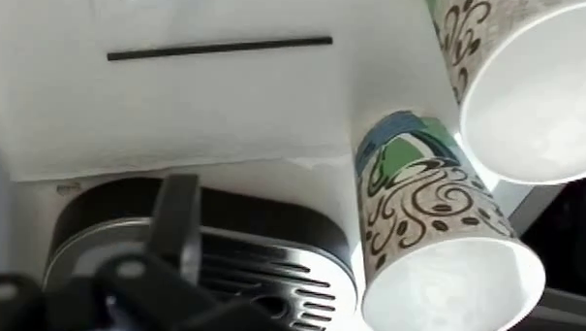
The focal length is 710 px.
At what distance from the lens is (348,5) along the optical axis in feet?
1.209

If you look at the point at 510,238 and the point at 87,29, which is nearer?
the point at 510,238

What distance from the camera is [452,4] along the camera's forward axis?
0.309 m

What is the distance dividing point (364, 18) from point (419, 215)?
10.8 cm

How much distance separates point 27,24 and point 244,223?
16.9cm

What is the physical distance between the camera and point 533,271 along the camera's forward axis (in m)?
0.348

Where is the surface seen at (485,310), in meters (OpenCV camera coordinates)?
(0.097, 0.073, 0.370)

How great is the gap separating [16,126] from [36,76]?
38 millimetres

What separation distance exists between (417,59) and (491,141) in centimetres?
10.9

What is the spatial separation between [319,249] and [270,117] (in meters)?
0.089

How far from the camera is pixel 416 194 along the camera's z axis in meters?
0.356

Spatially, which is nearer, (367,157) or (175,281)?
(175,281)

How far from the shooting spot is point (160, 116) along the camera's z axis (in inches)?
15.76

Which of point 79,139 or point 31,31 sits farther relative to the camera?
point 79,139

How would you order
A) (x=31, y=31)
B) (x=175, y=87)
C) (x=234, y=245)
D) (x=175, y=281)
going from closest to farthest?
1. (x=175, y=281)
2. (x=31, y=31)
3. (x=175, y=87)
4. (x=234, y=245)

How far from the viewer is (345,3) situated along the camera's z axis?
36.7cm

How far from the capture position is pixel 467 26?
28.8 centimetres

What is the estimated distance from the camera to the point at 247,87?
39.4 centimetres

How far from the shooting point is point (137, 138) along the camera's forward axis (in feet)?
1.340

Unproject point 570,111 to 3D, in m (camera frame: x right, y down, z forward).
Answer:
(0.119, -0.024, 0.311)

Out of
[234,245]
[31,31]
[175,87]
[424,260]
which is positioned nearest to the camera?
[424,260]

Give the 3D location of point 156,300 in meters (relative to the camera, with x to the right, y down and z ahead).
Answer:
(-0.021, 0.020, 0.107)
